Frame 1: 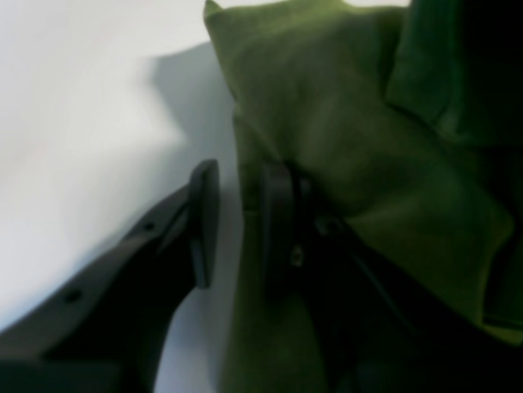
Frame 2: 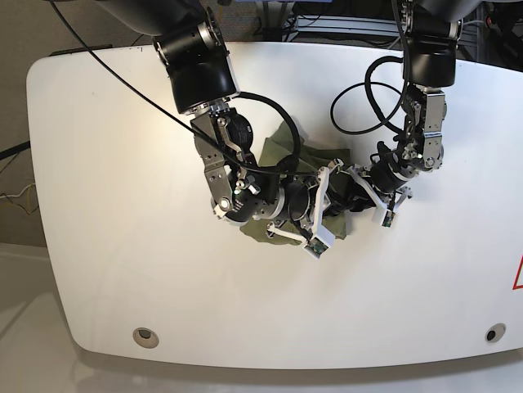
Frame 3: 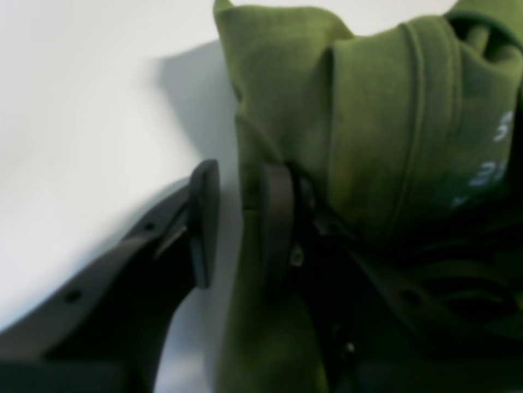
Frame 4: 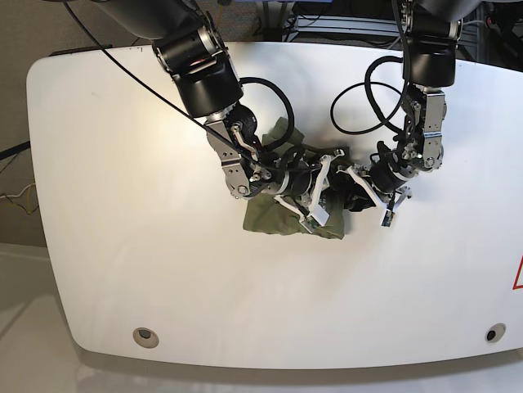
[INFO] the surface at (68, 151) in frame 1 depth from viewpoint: 10.1 cm
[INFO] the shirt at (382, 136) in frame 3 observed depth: 9.3 cm
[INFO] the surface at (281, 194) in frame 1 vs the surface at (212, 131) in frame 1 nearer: the surface at (281, 194) in frame 1
